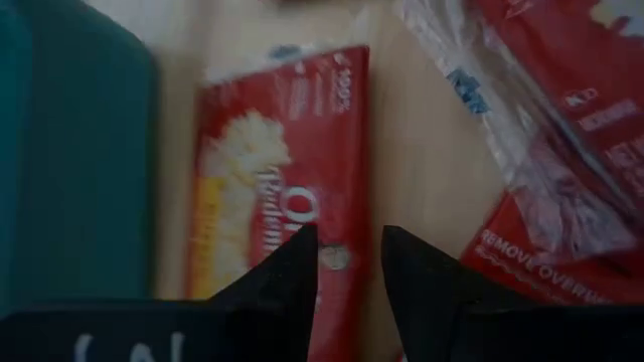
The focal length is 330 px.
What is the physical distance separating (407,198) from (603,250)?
2.40 inches

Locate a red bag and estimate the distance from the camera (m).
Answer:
[277,191], 0.146 m

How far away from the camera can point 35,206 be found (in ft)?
0.47

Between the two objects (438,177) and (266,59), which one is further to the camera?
(266,59)

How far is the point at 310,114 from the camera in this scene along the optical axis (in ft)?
0.46

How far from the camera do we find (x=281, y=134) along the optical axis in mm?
147

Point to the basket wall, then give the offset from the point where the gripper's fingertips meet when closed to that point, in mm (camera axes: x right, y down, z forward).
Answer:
(82, 171), offset (-134, -26, 55)

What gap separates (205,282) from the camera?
0.17 m

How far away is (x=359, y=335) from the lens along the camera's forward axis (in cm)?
12.6

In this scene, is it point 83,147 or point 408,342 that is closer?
point 408,342

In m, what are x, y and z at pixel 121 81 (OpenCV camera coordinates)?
(-0.120, -0.060, 0.190)

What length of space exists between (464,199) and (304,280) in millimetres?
71

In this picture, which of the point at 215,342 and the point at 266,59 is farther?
the point at 266,59

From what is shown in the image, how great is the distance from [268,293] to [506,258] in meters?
0.08

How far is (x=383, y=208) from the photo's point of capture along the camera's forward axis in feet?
0.43

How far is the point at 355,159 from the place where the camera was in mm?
128

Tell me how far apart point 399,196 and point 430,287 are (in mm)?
63

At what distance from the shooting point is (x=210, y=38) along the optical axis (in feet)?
0.66

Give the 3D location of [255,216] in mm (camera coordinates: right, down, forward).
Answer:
(-33, 15, 152)
